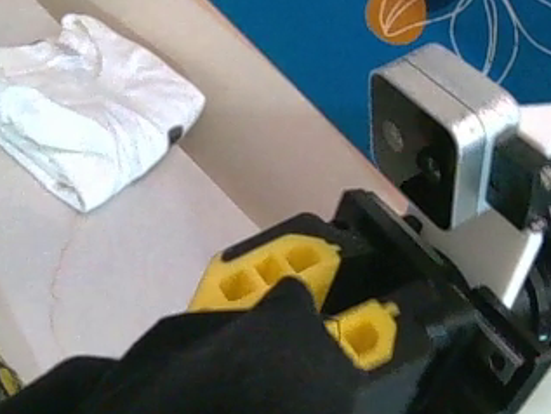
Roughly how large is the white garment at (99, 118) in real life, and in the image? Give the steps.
Actual size ≈ 16.0 cm
Edges: (22, 47), (152, 166)
Size in pixels = sqrt((152 - 22)^2 + (166 - 47)^2) = 176 px
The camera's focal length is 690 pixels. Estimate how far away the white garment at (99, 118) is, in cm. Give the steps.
Depth = focal length * actual size / size in pixels = 690 * 16.0 / 176 = 62.7 cm
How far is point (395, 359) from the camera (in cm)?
19.3
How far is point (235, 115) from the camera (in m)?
0.785
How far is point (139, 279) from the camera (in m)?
0.612
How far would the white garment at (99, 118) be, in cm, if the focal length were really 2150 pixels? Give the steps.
Depth = focal length * actual size / size in pixels = 2150 * 16.0 / 176 = 195.5 cm
